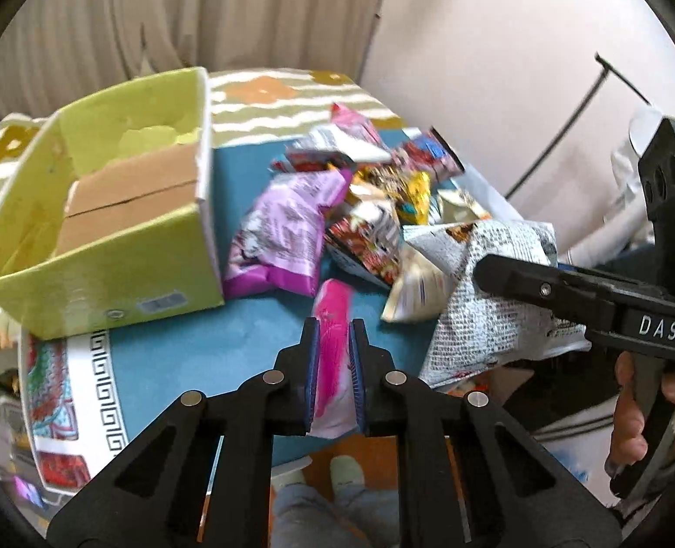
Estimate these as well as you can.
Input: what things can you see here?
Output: an open box, a pile of snack packets, crumpled newspaper, black grippers
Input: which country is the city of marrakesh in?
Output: morocco
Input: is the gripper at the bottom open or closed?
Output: partly open, around a pink packet
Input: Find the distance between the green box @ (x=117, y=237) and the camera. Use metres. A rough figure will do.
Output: 0.11
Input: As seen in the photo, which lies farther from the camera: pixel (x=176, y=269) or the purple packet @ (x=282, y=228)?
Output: purple packet @ (x=282, y=228)
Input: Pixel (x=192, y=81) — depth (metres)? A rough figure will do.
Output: 0.26
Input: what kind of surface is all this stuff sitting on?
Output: it's all on a blue table top with a patterned white border.
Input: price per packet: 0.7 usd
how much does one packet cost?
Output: one packet costs 0.7 usd.
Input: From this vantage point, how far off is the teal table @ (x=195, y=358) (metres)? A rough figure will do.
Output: 0.20
